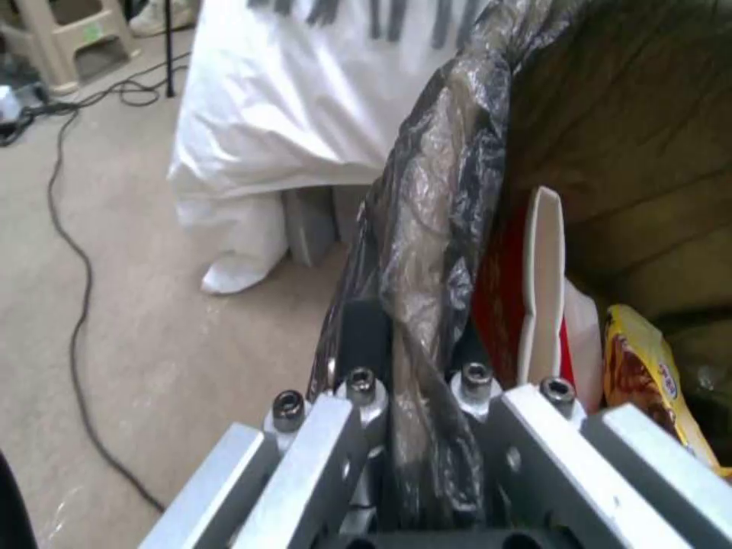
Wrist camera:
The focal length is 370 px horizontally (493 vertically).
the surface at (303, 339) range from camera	70.7 cm
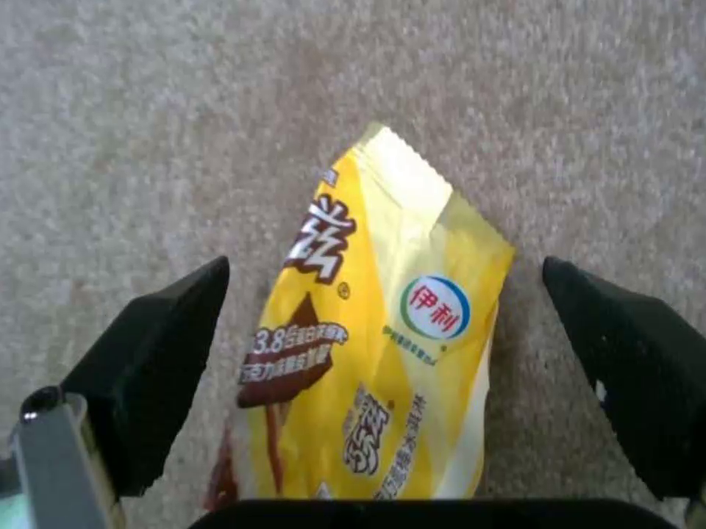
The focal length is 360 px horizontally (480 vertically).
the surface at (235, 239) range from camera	14.9 cm
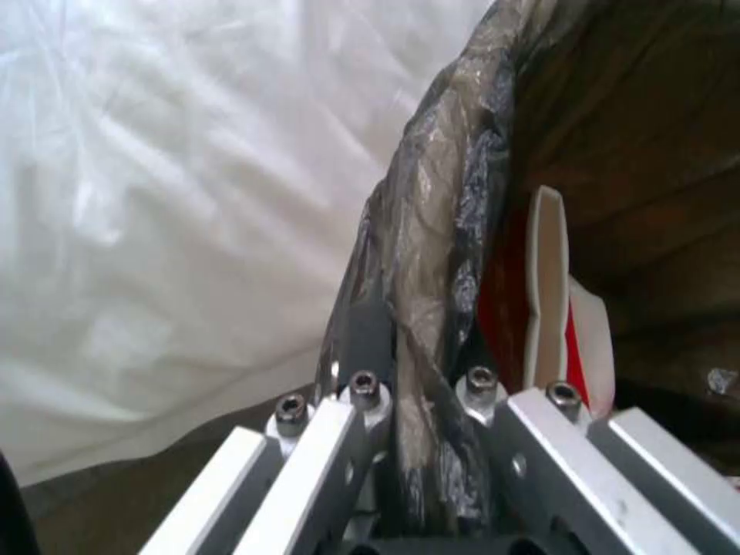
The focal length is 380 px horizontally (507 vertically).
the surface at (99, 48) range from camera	22.1 cm
